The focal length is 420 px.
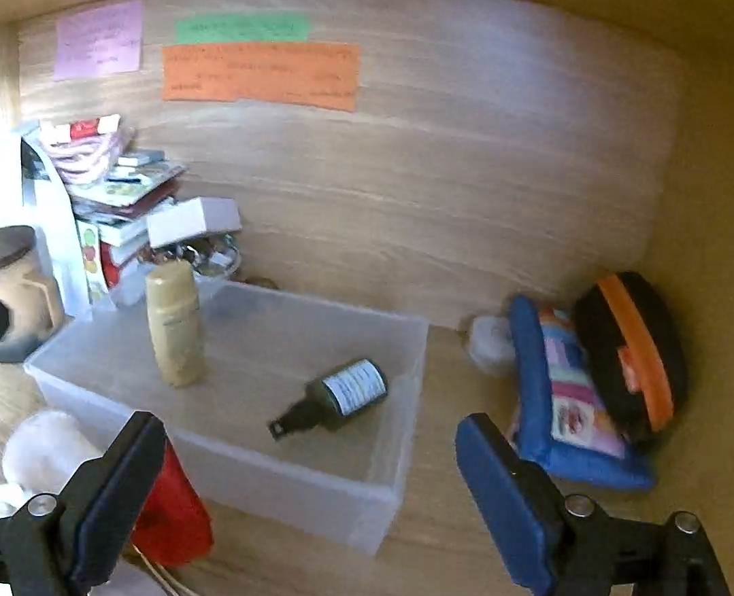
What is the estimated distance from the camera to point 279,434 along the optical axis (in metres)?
0.279

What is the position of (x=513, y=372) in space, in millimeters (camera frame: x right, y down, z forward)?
(148, 72, 399)

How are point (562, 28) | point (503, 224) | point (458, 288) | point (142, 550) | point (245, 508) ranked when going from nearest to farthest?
point (142, 550), point (245, 508), point (562, 28), point (503, 224), point (458, 288)

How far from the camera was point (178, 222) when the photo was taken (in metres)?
0.371

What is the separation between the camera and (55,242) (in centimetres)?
33.6

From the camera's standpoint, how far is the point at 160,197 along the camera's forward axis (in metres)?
0.392

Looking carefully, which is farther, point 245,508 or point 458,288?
point 458,288

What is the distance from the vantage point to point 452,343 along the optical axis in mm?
438

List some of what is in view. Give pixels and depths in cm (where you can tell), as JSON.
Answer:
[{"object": "cream bottle", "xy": [175, 329], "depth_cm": 29.4}, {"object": "dark green spray bottle", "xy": [335, 394], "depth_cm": 29.1}, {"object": "clear plastic bin", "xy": [383, 497]}]

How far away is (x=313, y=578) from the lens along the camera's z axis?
0.695 feet

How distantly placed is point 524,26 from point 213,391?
1.364 ft

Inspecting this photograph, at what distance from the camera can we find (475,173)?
1.224ft

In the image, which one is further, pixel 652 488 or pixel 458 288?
pixel 458 288

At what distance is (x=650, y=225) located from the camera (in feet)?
1.147

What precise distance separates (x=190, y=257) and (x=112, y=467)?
13.72 inches

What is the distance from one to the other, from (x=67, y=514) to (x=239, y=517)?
0.693 ft

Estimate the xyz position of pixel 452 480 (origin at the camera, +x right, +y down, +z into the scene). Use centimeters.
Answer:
(6.7, 13.4, 29.0)

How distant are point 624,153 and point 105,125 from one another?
1.684 feet
